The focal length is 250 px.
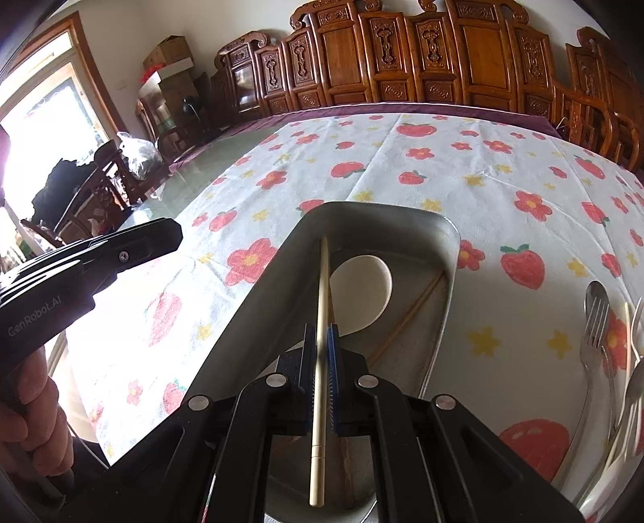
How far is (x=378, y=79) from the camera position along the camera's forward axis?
89.2cm

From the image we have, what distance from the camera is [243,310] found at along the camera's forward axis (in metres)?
0.155

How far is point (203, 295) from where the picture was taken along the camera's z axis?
25.3cm

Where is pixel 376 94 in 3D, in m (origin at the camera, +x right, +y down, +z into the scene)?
(0.269, -0.857, 0.954)

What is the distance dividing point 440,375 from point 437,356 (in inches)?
0.56

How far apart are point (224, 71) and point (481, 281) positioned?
192.0 cm

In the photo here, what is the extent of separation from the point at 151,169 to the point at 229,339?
1766mm

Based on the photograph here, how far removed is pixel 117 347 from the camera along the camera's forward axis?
0.240 meters

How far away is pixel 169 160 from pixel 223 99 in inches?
23.52

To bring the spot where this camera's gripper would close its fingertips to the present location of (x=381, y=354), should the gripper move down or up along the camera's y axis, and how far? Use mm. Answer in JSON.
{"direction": "down", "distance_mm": 21}

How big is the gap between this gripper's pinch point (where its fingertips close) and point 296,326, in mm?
70

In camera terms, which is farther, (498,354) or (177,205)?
(177,205)

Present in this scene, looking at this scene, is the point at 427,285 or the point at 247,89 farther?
the point at 247,89

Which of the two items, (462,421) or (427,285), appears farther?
(427,285)

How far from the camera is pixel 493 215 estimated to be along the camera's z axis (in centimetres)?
21.2

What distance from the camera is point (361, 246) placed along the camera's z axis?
0.218 meters

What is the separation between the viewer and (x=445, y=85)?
757 mm

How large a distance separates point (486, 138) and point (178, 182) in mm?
749

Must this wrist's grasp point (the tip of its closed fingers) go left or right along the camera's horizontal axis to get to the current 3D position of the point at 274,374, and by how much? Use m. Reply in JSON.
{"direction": "left", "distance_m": 0.018}

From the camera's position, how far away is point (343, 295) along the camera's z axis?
18.0 cm

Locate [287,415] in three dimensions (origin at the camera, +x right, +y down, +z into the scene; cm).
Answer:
(-1.0, 4.4, 6.7)

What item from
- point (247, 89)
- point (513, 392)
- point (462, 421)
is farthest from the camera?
point (247, 89)

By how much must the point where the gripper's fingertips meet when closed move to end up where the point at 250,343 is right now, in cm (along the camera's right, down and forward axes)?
(-5.0, 1.4, 3.6)

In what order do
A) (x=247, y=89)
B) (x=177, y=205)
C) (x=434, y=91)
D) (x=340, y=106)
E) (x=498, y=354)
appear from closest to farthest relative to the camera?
(x=498, y=354) < (x=177, y=205) < (x=434, y=91) < (x=340, y=106) < (x=247, y=89)

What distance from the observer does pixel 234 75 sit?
47.67 inches

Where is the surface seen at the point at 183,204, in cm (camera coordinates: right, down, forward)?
(-29.0, -14.2, 45.6)

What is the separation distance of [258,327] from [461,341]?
0.478ft
